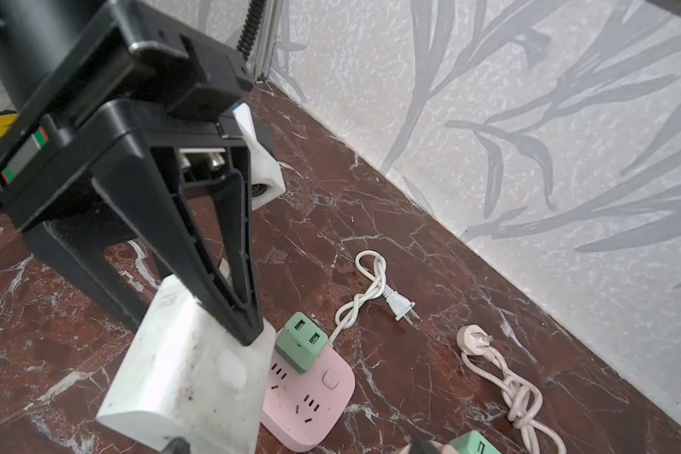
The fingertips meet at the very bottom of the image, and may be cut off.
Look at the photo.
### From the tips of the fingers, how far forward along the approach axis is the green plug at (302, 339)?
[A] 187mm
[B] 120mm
A

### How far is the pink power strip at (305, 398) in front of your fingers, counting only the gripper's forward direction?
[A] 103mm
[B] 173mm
B

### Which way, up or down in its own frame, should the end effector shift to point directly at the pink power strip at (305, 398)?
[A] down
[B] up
A

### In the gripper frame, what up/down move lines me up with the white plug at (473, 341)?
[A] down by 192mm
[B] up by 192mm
A

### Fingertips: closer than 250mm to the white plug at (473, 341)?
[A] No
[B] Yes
A

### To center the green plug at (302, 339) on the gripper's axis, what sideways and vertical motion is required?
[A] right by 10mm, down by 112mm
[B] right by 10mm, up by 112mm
A

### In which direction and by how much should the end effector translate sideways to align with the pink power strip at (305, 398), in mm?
right by 13mm

